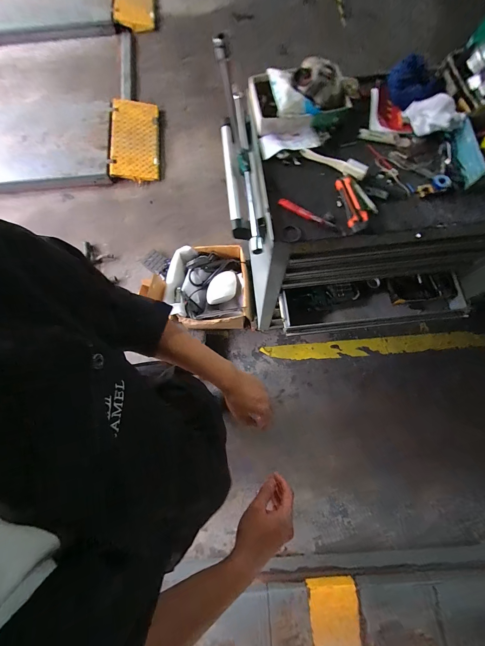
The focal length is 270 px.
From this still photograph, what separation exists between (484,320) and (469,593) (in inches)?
50.75

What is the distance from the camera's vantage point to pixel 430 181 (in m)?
0.623

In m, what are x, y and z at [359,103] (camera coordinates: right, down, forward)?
(0.310, -0.580, 0.703)

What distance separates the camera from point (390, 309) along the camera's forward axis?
96.4 centimetres

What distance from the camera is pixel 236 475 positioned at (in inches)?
55.85

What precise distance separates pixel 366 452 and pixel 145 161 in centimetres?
253.7

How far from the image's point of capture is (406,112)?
666 mm

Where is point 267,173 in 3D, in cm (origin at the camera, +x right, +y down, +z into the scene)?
(6.4, -38.1, 67.9)

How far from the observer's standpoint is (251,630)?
1.075m

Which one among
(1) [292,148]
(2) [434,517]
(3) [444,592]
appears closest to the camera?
(1) [292,148]

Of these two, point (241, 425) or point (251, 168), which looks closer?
point (251, 168)

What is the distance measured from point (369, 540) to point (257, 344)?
45.04 inches

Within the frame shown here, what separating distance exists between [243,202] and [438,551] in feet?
5.837

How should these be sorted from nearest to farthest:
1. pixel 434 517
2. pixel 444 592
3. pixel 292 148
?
pixel 292 148, pixel 444 592, pixel 434 517

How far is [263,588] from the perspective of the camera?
3.664 feet

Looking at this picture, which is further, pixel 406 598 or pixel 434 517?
pixel 434 517

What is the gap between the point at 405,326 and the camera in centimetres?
158.1

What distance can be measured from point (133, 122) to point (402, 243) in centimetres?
247.0

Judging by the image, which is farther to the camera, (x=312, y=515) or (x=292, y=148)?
(x=312, y=515)

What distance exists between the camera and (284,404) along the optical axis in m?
1.513

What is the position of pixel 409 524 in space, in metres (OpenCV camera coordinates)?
(0.852, 1.031, 1.360)

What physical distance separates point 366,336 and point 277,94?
1296 millimetres

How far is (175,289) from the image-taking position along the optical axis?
144.6 centimetres
